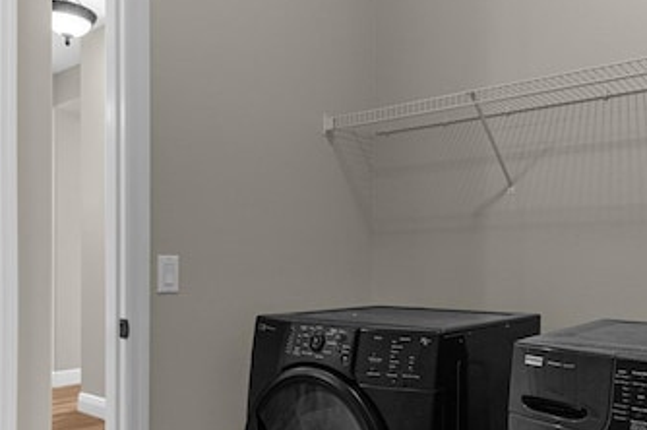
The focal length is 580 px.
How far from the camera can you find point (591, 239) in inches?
71.5

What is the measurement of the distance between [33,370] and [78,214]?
3028 mm

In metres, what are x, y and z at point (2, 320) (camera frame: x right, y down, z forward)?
(-1.23, 0.43, 2.47)

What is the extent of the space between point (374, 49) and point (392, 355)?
1575 mm

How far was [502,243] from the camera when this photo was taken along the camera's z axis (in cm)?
205

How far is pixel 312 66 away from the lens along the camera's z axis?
2316 millimetres

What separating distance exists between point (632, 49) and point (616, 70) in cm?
8

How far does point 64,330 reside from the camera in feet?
17.3

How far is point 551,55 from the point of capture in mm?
1971

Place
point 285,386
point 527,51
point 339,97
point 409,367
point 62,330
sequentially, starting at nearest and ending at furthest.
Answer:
point 409,367 < point 285,386 < point 527,51 < point 339,97 < point 62,330

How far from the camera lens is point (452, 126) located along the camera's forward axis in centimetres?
224

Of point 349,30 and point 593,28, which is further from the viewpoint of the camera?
point 349,30

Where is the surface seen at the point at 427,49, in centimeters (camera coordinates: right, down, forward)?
(42, -65, 236)

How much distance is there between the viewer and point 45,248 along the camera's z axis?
2.67m

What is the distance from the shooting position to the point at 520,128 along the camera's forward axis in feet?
6.68

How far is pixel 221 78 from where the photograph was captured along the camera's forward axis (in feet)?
6.57

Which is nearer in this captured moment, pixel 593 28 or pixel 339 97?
pixel 593 28

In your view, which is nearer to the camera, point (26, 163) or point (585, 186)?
point (585, 186)

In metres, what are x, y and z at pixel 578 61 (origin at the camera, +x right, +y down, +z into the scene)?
(0.85, -0.51, 1.90)

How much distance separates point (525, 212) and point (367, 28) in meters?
1.08

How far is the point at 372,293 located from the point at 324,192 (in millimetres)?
487

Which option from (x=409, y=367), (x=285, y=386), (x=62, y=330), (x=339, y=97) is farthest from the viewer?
(x=62, y=330)

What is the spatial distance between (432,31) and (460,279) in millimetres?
984
